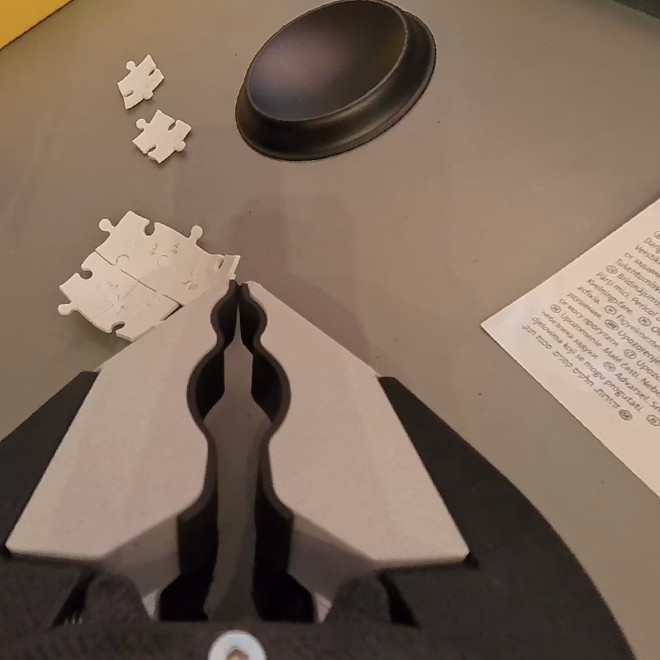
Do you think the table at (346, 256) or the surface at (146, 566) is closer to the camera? The surface at (146, 566) is closer to the camera.
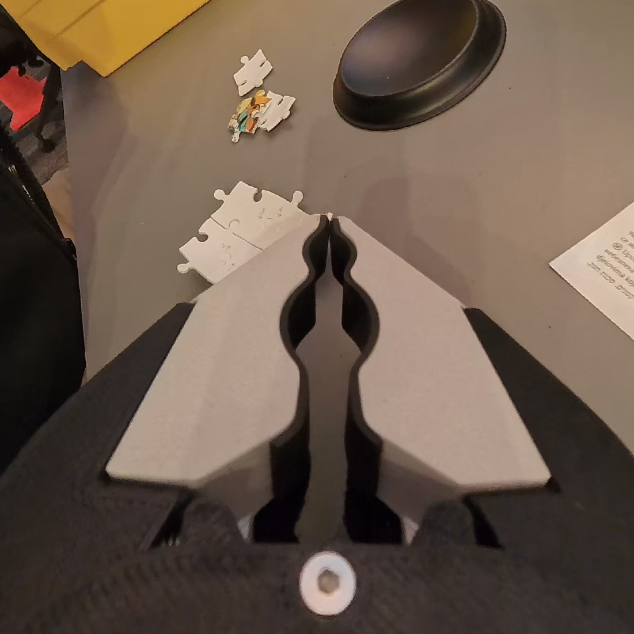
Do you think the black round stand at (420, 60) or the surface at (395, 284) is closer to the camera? The surface at (395, 284) is closer to the camera.
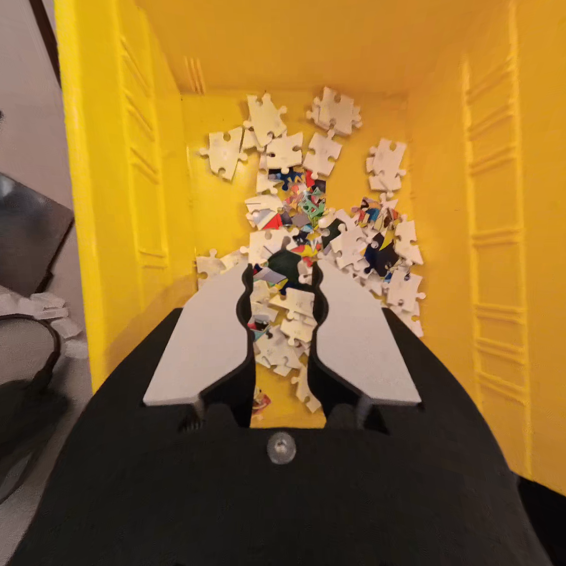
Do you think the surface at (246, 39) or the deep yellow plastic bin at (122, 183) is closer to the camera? The deep yellow plastic bin at (122, 183) is closer to the camera.
